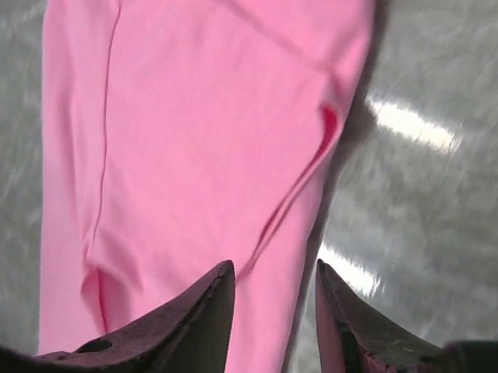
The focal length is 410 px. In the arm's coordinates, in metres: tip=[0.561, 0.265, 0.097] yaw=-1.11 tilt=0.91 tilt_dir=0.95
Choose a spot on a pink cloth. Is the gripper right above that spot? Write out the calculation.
Pink cloth: at (199, 86)
Going straight down, the gripper lands at: (353, 243)
Offset right in the image ≈ -0.091 m
Offset up in the image ≈ 0.087 m
Image right, in the arm's axes = (cos(yaw), sin(yaw)) = (cos(-1.11), sin(-1.11)) = (0.445, -0.896)
Image up, in the arm's axes = (-sin(yaw), cos(yaw)) = (0.896, 0.445)
Move = offset right × image right + offset up × image up = -0.091 × (0.445, -0.896) + 0.087 × (0.896, 0.445) = (0.037, 0.120) m
Target = tip + move = (0.561, 0.265) + (0.037, 0.120) = (0.598, 0.385) m
Distance to move = √(0.037² + 0.120²) = 0.126 m
Lined up (within 0.02 m)? 0.126 ≥ 0.02, so no
